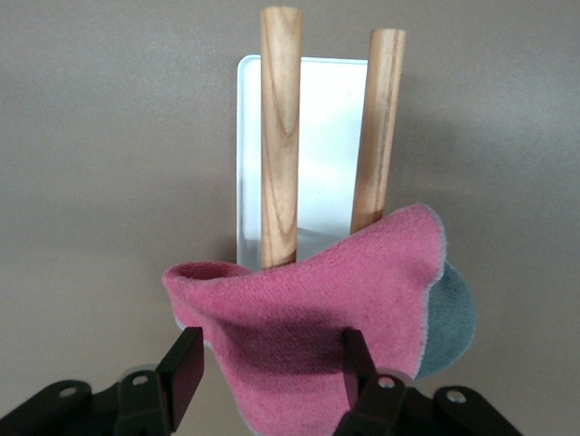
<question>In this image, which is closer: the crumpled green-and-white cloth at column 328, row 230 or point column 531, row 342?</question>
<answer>no crumpled green-and-white cloth in view</answer>
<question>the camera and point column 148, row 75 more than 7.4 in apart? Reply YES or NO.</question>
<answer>YES</answer>
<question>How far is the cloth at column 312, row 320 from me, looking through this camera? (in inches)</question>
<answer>5.8</answer>
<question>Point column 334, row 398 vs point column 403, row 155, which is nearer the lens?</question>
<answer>point column 334, row 398</answer>
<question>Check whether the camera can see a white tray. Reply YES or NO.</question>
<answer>YES</answer>
